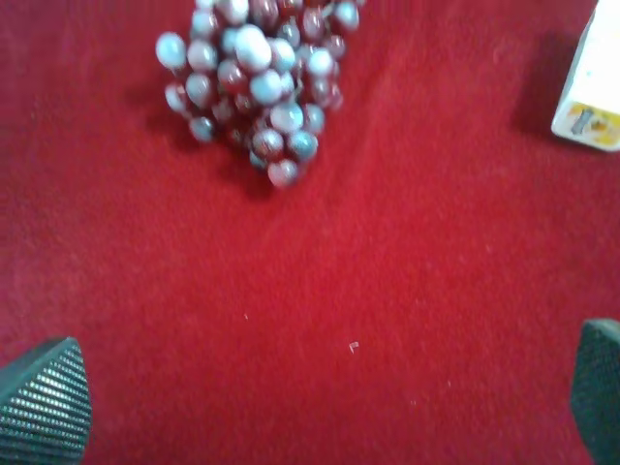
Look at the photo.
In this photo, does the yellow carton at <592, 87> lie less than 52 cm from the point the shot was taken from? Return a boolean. True
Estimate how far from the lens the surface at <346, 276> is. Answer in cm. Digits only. 35.3
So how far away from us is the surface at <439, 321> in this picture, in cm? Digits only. 34.2
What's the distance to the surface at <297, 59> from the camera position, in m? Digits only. 0.370
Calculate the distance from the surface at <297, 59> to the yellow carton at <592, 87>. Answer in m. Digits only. 0.174
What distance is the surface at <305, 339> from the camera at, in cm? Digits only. 34.1
